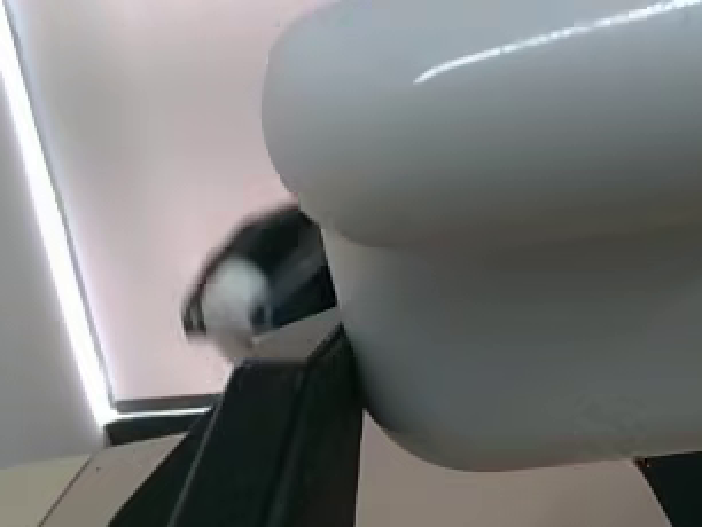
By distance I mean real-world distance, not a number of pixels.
point (473, 441) to point (381, 131) straight line - 3.6 centimetres
dist point (505, 156) to point (322, 342) - 3.2 centimetres
shallower of point (322, 342) and point (693, 134) - Point (693, 134)
depth to point (473, 441) - 9.1 centimetres
